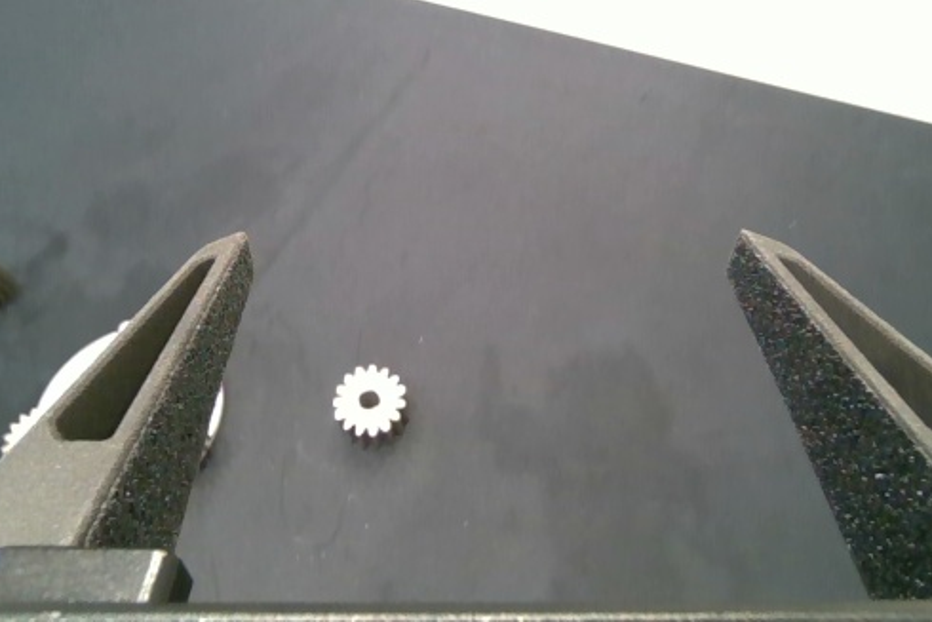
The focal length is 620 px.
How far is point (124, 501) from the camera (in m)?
0.073
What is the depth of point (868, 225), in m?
0.534
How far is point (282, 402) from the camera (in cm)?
46.7
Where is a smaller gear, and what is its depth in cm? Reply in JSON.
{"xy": [369, 402], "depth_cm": 45.3}
